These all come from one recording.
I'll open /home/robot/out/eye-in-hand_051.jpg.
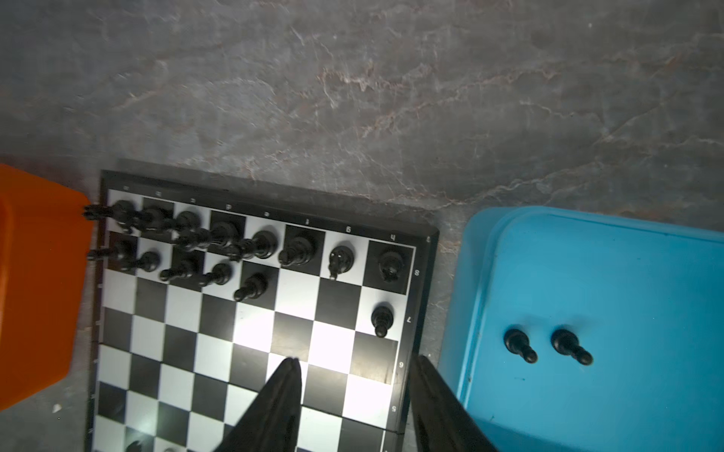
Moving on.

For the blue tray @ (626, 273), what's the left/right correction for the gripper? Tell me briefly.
Should be 18.1 cm right.

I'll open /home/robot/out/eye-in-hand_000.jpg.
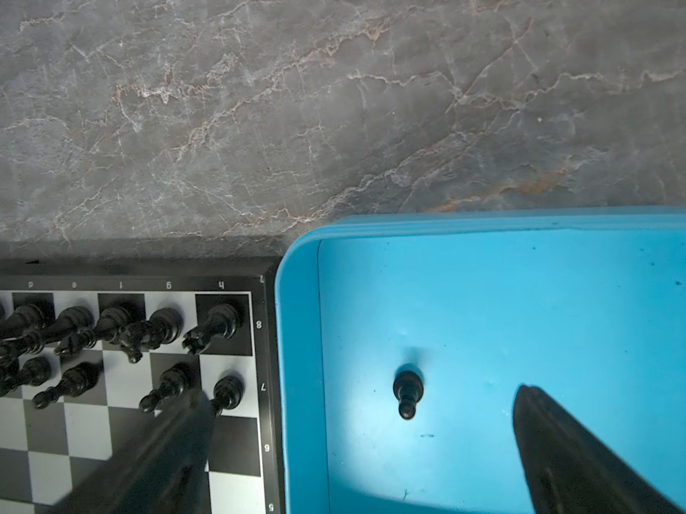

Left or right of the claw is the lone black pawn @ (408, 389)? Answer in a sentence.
It's right for the lone black pawn @ (408, 389).

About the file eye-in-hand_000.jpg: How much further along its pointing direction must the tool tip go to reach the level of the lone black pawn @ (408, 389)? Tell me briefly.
Approx. 5.1 cm.

